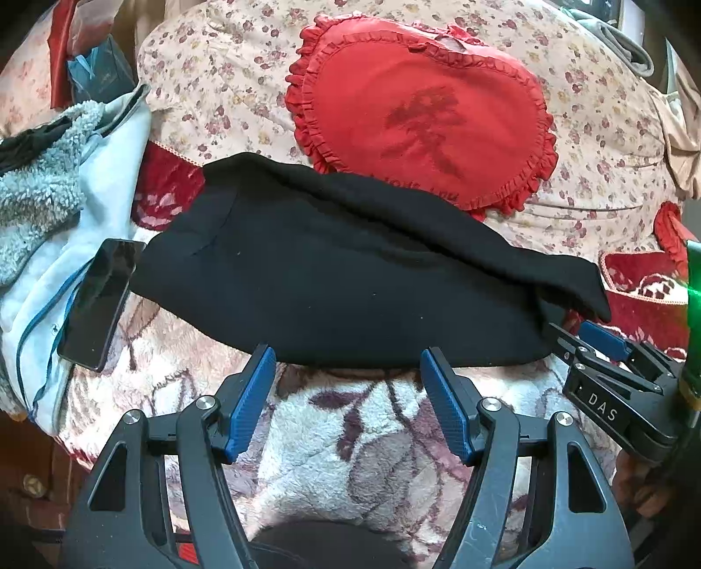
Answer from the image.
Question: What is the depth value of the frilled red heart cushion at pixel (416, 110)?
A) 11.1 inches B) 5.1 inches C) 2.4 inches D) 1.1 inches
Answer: A

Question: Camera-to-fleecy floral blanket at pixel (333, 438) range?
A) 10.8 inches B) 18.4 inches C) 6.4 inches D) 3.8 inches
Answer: C

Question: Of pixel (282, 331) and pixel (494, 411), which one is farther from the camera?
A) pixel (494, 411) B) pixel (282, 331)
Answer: B

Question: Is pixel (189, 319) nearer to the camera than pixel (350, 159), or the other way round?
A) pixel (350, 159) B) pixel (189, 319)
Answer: B

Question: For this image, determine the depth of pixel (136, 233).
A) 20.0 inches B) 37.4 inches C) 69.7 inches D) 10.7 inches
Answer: D

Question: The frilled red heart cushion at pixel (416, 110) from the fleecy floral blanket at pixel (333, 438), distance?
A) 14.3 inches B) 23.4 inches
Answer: A

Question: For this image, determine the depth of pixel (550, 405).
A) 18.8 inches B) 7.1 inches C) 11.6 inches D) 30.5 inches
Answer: B

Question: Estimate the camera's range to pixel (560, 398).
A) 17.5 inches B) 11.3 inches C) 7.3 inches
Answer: C

